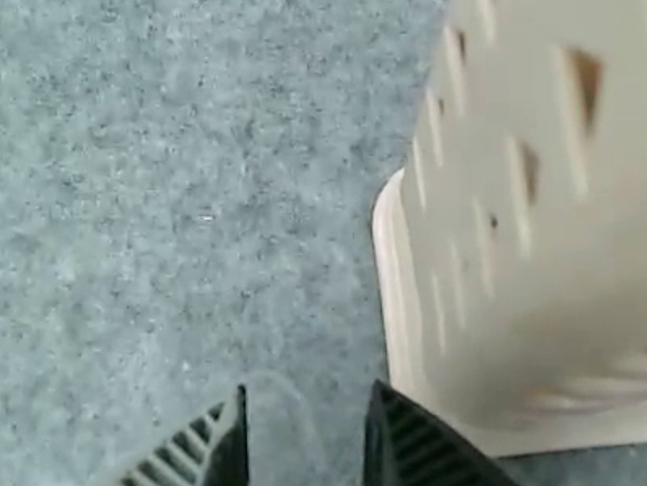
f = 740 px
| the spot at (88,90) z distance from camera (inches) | 6.9 |
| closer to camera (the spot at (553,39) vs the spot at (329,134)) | spot at (553,39) |
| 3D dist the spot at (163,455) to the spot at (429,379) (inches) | 2.1 |
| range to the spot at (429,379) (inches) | 5.4 |
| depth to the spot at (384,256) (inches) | 6.3 |
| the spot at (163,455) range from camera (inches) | 4.1 |
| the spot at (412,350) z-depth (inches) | 5.7 |
